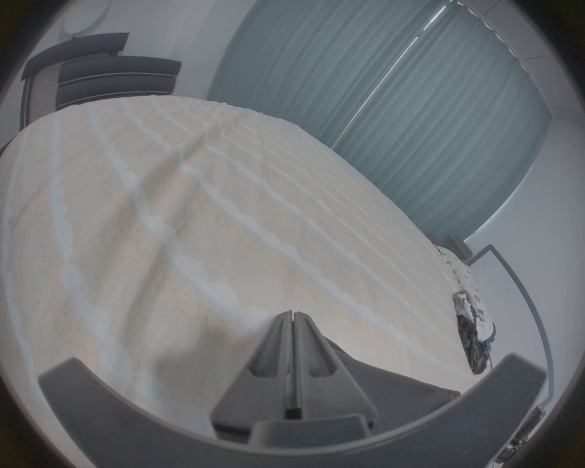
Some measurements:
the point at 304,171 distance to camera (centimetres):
36
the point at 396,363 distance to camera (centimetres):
13
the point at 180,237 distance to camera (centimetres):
11
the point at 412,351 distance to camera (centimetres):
16
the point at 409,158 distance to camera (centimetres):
111
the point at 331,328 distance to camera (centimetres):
13
